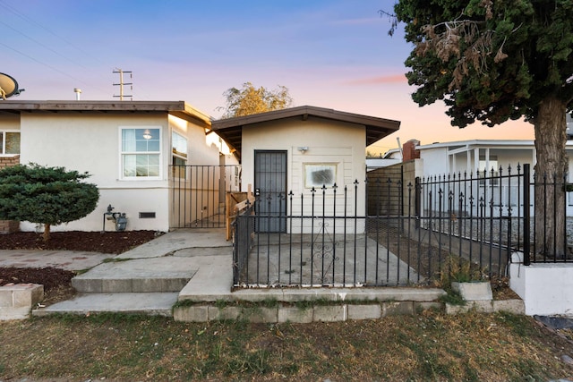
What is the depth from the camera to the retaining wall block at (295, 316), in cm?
290.6
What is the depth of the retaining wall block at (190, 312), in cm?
289.5
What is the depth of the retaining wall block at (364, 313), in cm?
297.3
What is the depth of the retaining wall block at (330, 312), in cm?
293.6
